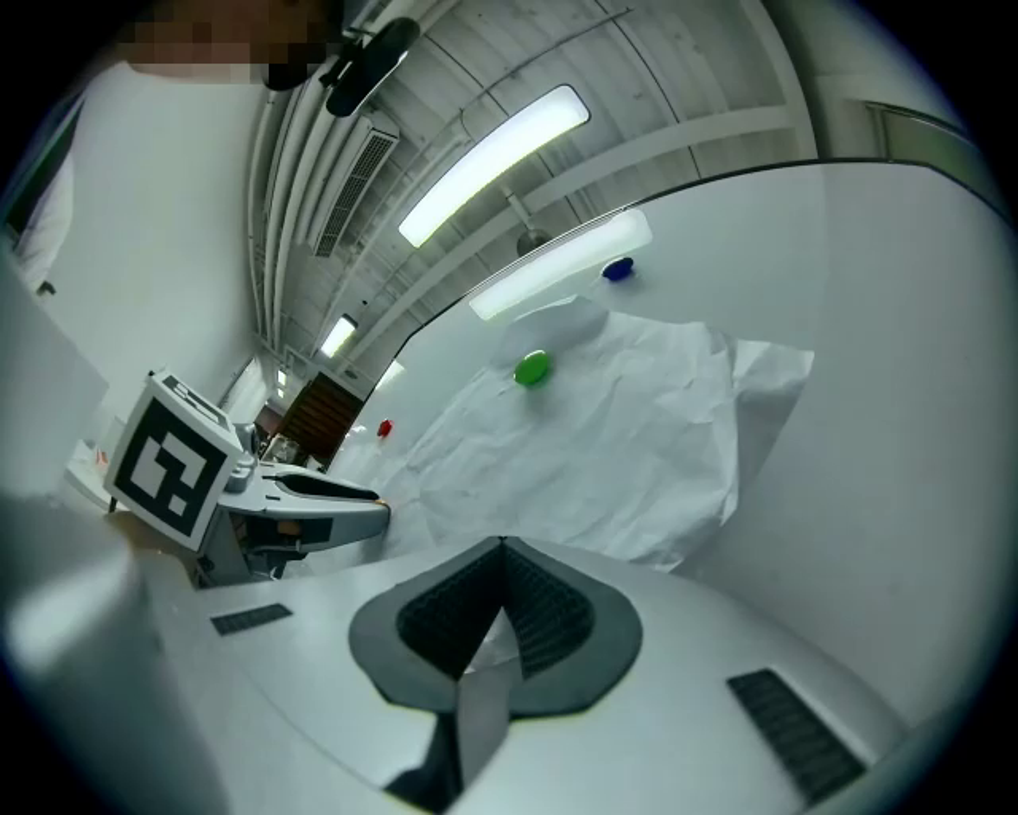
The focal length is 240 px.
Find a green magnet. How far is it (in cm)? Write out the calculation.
Pixel: (533, 368)
Opposite edges: (519, 383), (548, 354)
Apparent size = √((548 - 519)² + (383 - 354)²) = 41 px
True size ≈ 2.9 cm
Distance from the camera = focal length × true size / apparent size = 240 × 2.9 / 41 = 17.0 cm
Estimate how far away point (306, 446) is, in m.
3.254
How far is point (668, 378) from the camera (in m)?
0.099
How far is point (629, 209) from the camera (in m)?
0.260
